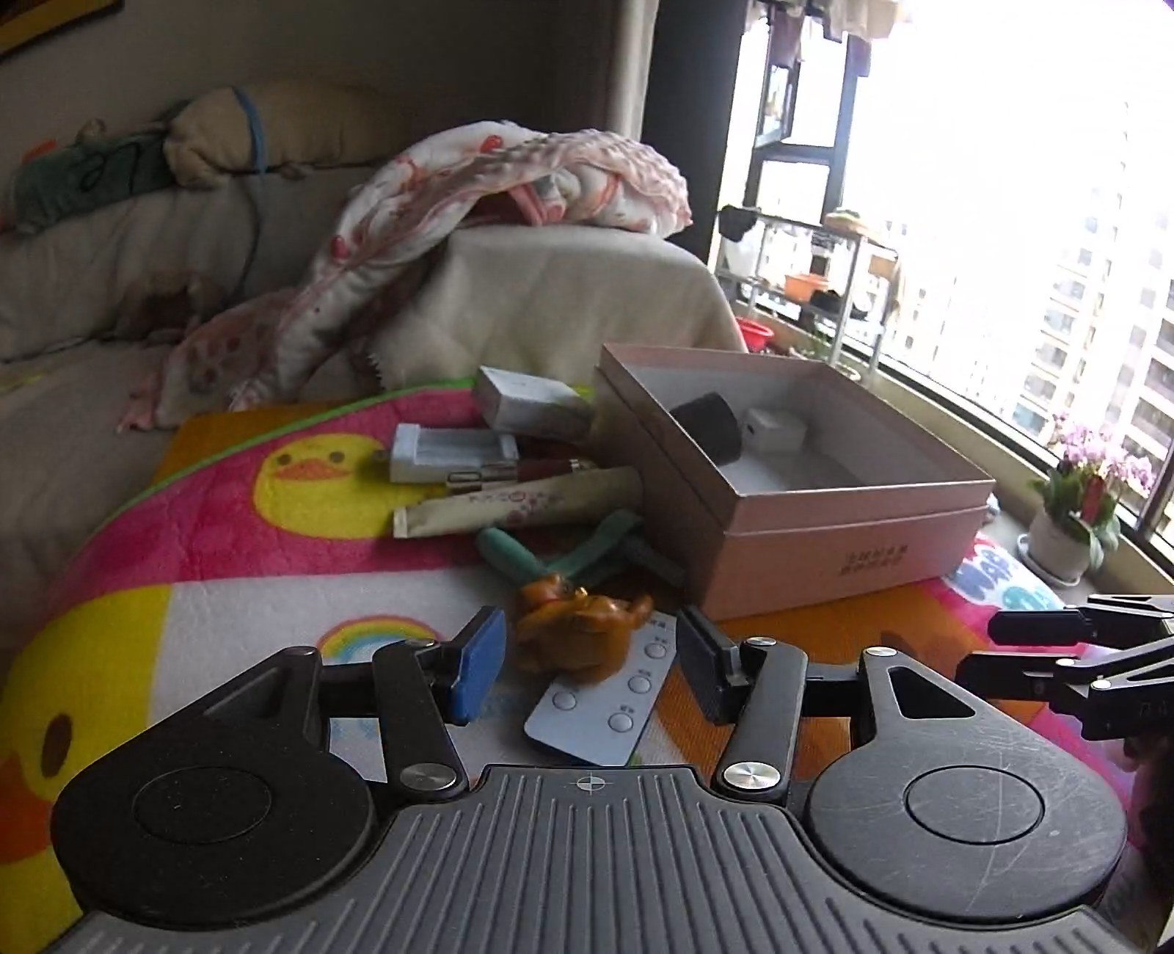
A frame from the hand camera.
(1) how wide the tube is?
(A) 0.023 meters (B) 0.012 meters (C) 0.087 meters (D) 0.045 meters
Solution: A
(2) Next: overall length of the tube.
(A) 0.131 meters (B) 0.076 meters
Solution: A
(3) Which of these is closer to the viewer: the tube or the white remote?
(A) the tube (B) the white remote
Solution: B
